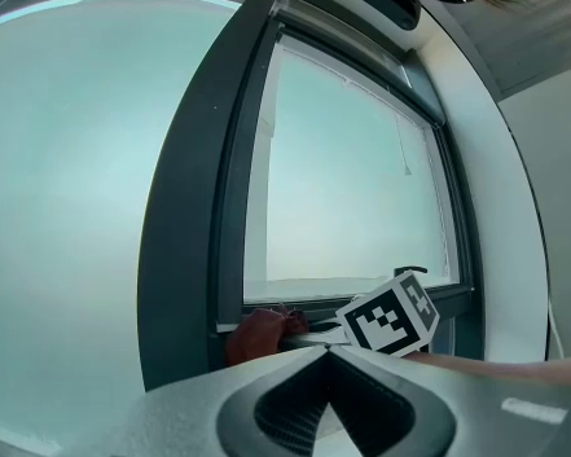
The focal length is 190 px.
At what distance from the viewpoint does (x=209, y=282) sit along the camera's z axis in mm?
223

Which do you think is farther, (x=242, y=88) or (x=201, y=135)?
(x=242, y=88)

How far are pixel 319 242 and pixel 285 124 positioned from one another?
303 millimetres

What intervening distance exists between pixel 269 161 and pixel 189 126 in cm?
19.5

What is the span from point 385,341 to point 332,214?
0.336 m

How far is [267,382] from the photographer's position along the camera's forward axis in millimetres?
65

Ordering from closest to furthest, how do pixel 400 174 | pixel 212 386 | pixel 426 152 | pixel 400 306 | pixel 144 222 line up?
pixel 212 386
pixel 400 306
pixel 144 222
pixel 400 174
pixel 426 152

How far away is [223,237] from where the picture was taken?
0.260 m

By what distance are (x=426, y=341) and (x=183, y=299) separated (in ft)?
0.788

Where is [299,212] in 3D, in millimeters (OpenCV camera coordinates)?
(29, -33, 415)

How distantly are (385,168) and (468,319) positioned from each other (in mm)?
678

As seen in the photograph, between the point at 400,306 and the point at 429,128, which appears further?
the point at 429,128

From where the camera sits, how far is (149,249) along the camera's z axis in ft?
0.653

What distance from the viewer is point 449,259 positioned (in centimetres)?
60.0

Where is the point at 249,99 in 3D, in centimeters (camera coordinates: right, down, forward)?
(-7.0, -22.9, 32.7)

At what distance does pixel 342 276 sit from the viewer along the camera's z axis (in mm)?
405

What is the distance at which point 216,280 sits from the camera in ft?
0.786

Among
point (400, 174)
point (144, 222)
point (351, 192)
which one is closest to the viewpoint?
point (144, 222)

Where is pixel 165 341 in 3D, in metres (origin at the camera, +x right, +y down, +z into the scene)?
(-0.132, 0.112, 0.176)

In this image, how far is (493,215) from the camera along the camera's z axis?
527 mm

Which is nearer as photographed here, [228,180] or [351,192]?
[228,180]

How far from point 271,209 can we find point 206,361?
0.934 feet

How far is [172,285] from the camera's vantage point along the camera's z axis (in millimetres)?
197
